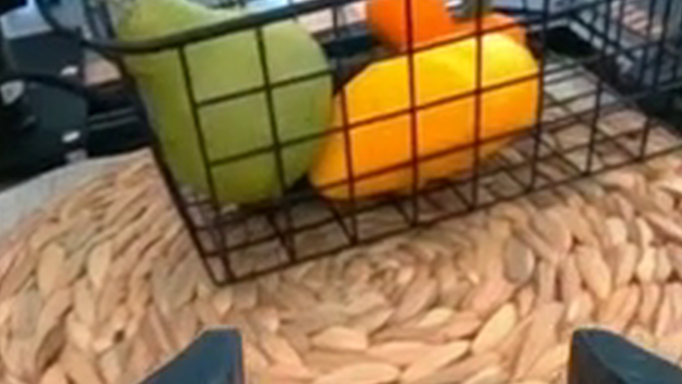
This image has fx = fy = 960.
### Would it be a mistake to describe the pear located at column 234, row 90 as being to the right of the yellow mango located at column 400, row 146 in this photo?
yes

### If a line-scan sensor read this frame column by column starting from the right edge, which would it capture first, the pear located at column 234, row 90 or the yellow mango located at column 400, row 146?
the yellow mango

